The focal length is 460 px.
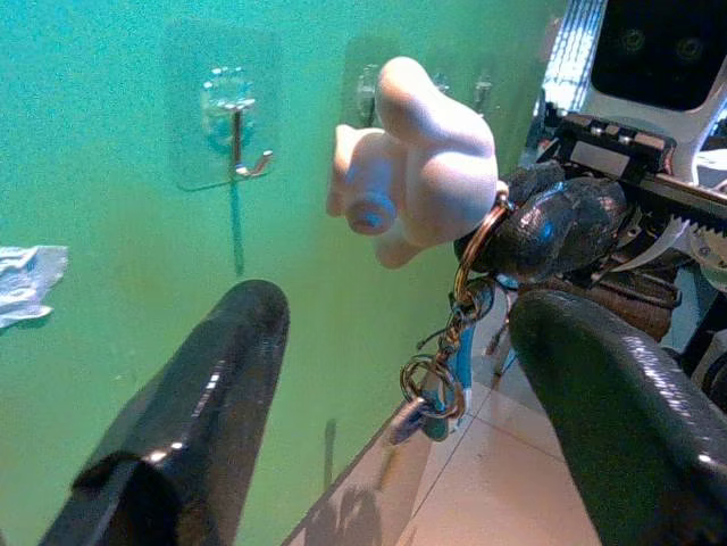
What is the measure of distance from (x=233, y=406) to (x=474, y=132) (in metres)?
0.075

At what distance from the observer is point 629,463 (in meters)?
0.066

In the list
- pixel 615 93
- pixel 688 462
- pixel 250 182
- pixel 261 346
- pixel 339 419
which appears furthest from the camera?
pixel 339 419

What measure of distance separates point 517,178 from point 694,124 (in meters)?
0.083

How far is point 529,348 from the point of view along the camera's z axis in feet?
0.318

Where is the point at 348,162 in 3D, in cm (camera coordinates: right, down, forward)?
(-0.5, -2.6, 10.9)

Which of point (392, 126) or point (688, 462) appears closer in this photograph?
point (688, 462)

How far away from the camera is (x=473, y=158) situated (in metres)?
0.104

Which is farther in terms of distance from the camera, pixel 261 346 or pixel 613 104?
pixel 613 104

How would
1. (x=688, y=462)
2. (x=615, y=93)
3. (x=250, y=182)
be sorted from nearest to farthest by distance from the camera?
(x=688, y=462), (x=615, y=93), (x=250, y=182)

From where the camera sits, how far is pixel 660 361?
7.0cm

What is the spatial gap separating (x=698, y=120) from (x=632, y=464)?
0.146m

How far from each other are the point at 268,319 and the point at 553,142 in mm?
142

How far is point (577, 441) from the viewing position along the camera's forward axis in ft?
0.258

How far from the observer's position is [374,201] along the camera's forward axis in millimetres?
109

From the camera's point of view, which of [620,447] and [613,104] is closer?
[620,447]

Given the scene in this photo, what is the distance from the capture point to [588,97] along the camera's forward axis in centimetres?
17.7

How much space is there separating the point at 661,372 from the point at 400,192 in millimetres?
64

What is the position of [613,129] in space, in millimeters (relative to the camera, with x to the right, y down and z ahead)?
(87, -51, 163)

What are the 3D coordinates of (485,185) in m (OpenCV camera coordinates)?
(0.027, -0.020, 0.106)

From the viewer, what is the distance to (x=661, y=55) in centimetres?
15.6

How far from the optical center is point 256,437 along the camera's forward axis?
0.254 feet

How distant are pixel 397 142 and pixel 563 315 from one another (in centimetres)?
5.2
